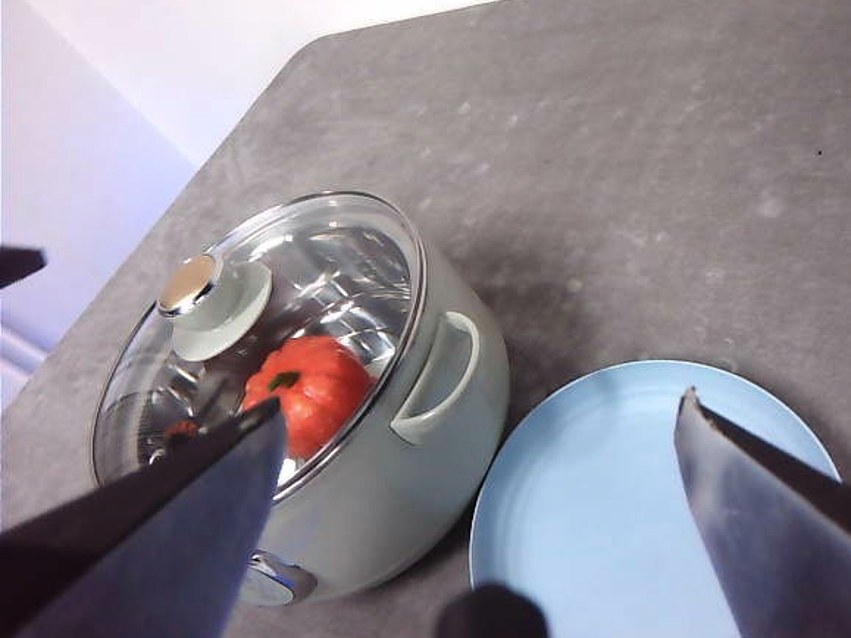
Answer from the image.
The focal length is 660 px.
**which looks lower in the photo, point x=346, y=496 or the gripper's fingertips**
point x=346, y=496

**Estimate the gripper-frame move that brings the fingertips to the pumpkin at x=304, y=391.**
left 4.3 in, down 5.4 in, forward 9.6 in

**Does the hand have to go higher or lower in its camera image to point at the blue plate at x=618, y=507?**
down

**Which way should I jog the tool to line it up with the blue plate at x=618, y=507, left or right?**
right

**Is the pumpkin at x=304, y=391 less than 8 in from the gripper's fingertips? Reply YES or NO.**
NO

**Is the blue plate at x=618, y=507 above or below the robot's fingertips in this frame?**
below

